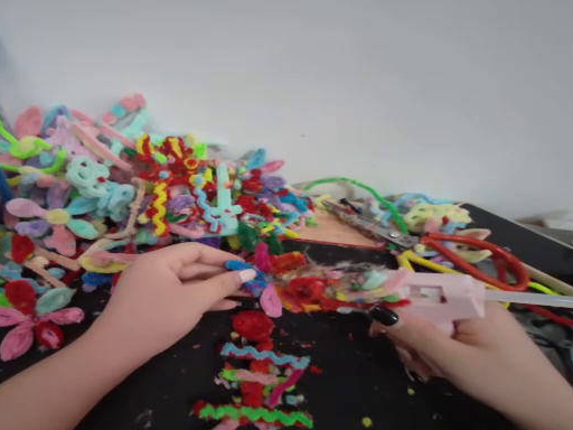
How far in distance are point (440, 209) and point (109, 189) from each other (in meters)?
0.338

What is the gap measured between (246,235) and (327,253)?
103 millimetres

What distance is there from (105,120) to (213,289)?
8.16 inches

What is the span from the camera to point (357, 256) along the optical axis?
0.381m

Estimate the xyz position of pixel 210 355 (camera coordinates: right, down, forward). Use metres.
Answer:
(-0.053, 0.135, 0.239)

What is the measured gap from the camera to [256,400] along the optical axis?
21.8cm

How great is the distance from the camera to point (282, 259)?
10.76 inches

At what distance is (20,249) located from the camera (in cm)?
21.7

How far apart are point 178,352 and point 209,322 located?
0.038m

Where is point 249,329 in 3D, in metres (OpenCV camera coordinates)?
(-0.028, 0.115, 0.260)

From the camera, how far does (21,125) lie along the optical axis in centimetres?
27.3

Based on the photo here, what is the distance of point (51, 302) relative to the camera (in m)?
0.209

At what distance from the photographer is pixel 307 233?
376mm

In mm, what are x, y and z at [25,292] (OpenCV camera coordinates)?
(-177, 70, 202)

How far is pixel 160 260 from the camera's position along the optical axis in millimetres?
213

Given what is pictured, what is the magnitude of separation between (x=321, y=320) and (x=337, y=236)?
5.05 inches

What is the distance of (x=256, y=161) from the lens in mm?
367
